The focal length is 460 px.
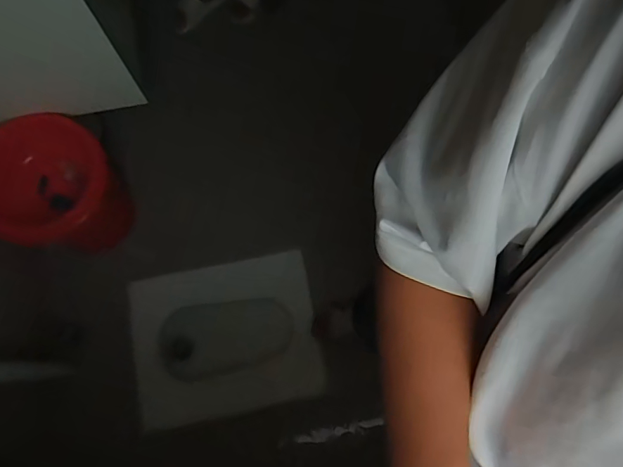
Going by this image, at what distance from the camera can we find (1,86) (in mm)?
1212

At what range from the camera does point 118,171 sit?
1374mm

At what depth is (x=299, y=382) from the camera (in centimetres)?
145.8

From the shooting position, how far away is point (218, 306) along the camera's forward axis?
1554 millimetres

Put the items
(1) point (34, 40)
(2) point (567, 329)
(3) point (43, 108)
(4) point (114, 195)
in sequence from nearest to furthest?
(2) point (567, 329)
(1) point (34, 40)
(3) point (43, 108)
(4) point (114, 195)

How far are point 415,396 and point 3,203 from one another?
133.3cm

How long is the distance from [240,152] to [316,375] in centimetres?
73.3

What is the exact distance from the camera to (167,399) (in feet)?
4.750

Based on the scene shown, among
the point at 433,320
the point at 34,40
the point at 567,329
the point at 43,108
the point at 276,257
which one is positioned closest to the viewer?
the point at 567,329

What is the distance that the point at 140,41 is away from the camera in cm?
113.9

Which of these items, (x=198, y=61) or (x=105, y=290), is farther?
(x=105, y=290)

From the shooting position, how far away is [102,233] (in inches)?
56.03

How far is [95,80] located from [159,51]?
204 millimetres

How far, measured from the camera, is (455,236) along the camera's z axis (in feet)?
0.879

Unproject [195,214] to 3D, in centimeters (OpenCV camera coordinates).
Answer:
(-37.6, -6.3, 148.9)

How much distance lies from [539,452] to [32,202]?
4.609 feet

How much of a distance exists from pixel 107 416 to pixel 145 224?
0.584 metres

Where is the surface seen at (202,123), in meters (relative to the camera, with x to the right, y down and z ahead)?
(-0.321, -0.324, 1.348)

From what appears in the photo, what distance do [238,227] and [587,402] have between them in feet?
4.457

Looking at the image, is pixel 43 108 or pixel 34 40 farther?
pixel 43 108

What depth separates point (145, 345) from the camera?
1498 mm

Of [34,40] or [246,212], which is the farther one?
[246,212]

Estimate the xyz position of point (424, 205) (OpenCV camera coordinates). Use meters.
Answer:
(0.073, -0.018, 0.296)
